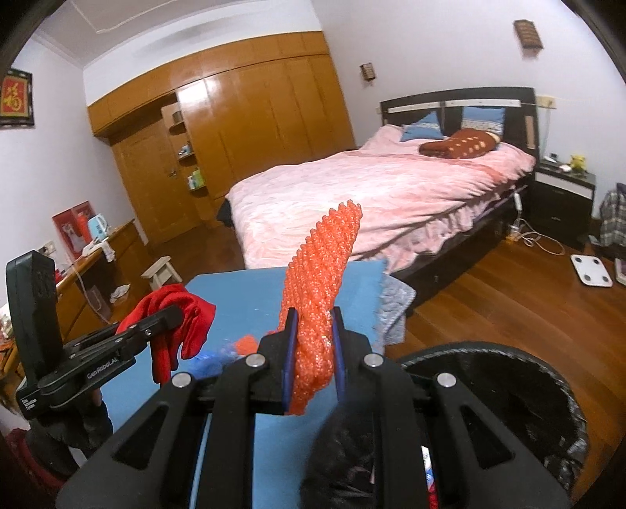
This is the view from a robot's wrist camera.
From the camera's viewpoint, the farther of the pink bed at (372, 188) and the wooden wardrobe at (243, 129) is the wooden wardrobe.
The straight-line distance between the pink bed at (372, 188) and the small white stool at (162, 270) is 1817 millimeters.
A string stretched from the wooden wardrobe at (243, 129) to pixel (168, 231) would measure 1979 millimeters.
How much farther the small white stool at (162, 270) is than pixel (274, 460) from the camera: 1579 millimeters.
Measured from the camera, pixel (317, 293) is 127 millimeters away.
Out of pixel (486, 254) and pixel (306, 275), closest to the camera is pixel (306, 275).
